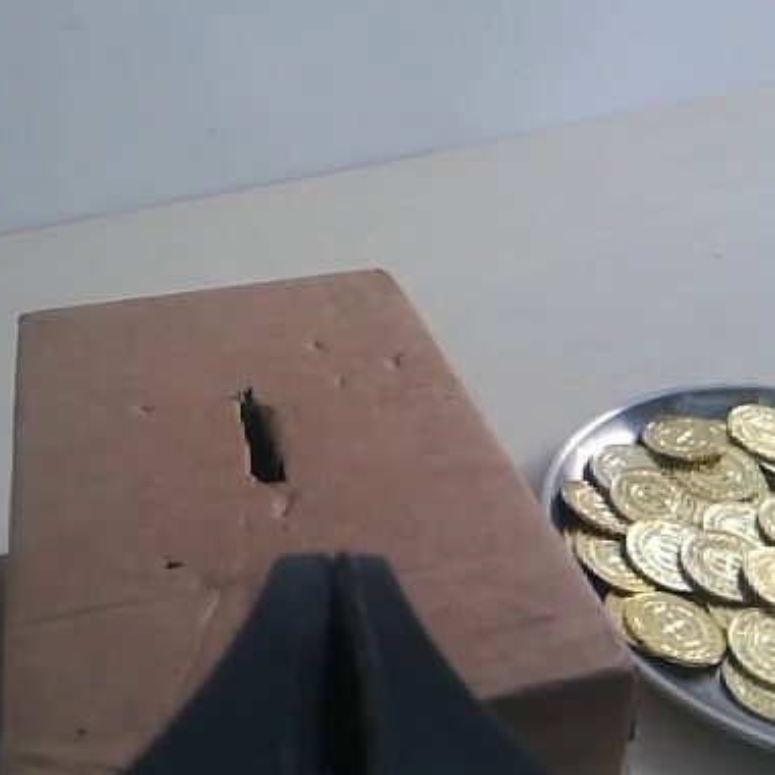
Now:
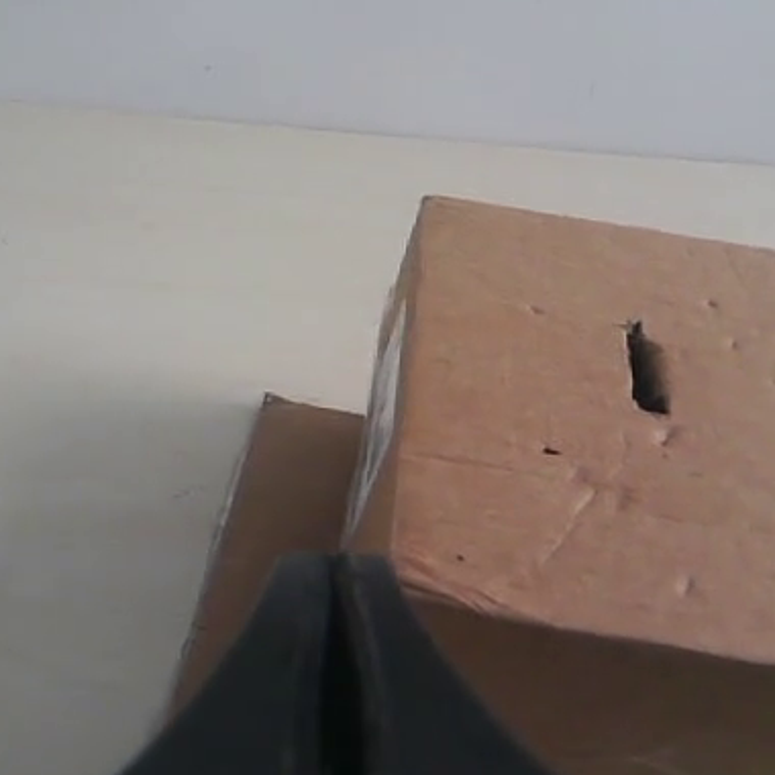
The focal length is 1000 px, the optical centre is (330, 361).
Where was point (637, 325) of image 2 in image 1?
[248, 392]
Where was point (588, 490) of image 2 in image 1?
[214, 595]
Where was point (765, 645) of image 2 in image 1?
hidden
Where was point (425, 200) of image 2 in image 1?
[22, 320]
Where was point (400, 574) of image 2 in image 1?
out of view
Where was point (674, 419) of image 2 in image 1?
[291, 483]
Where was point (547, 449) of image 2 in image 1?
[169, 564]
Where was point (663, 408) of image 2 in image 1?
[282, 474]
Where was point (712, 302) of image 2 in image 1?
[318, 344]
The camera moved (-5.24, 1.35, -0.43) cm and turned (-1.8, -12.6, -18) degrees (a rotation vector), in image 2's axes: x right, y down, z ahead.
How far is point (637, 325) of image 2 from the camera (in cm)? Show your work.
Same point in image 1: (248, 392)
Lens distortion: small
Without the rotation = (248, 392) rotated by (1.8, 12.6, 18) degrees = (465, 369)
Shift in x = 465 − 637 = -172 px
Pixels from centre = 465 − 330 = 135 px
Depth = (focal length × move right − pixels from centre × move ahead) ÷ shift = (1000 × (-5.24) − 135 × (-0.43)) ÷ (-172) = (-5240 − (-58.05)) ÷ (-172) = -5181.95 ÷ (-172) = 30.1 cm
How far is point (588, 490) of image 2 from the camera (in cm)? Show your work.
Same point in image 1: (214, 595)
Lens distortion: small
Without the rotation = (214, 595) rotated by (1.8, 12.6, 18) degrees = (370, 548)
Shift in x = 370 − 588 = -218 px
Pixels from centre = 370 − 330 = 40 px
Depth = (focal length × move right − pixels from centre × move ahead) ÷ shift = (1000 × (-5.24) − 40 × (-0.43)) ÷ (-218) = (-5240 − (-17.2)) ÷ (-218) = -5222.8 ÷ (-218) = 24.0 cm
